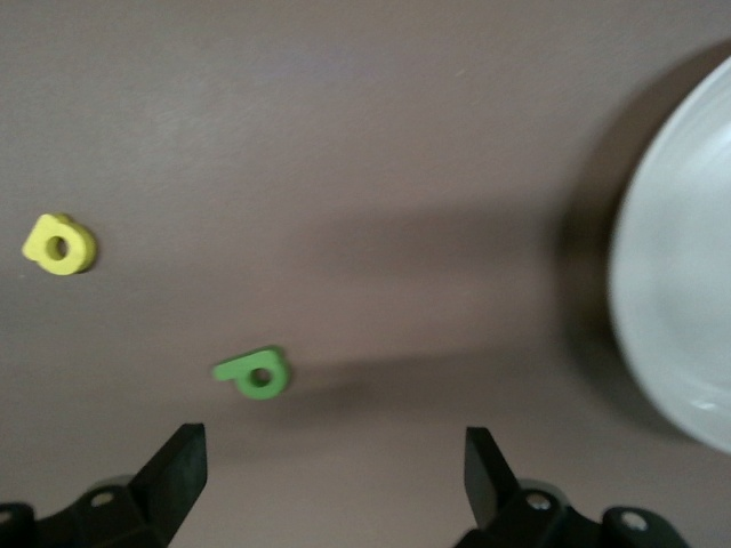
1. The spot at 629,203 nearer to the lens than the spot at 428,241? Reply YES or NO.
YES
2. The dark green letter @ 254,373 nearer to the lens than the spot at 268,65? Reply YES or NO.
NO
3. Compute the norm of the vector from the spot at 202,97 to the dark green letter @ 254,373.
0.13m
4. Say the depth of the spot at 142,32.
0.19m
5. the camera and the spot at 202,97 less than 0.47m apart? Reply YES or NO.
YES
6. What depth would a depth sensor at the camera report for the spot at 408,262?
0.21m
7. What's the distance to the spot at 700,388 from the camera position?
0.21m
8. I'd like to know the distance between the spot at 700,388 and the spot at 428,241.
0.15m
